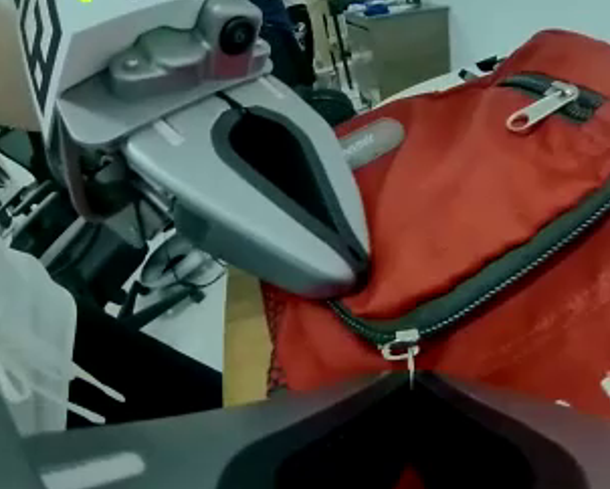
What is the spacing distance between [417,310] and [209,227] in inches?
3.32

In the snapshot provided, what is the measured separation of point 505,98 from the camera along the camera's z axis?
5.28 inches

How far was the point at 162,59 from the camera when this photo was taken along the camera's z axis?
0.112 metres

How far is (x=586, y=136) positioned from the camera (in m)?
0.092

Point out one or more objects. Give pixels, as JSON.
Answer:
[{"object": "grey zipper track", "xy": [578, 213]}]

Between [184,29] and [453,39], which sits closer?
[184,29]

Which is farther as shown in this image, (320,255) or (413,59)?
(413,59)

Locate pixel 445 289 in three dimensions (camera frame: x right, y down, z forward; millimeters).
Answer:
(52, 18, 107)

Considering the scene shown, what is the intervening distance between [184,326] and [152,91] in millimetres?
1534

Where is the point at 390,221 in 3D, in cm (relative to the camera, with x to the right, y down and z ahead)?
(3.9, -1.1, 13.7)

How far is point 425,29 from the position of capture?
51.58 inches

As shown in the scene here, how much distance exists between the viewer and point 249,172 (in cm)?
12.6

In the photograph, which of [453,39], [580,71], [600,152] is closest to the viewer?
[600,152]

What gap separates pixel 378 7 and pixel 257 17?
166.1 cm

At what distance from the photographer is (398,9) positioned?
137.0cm

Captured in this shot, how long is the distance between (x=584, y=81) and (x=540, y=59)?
4.4 centimetres

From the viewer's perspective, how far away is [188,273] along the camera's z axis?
160.0 centimetres

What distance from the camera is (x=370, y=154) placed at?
0.172 metres
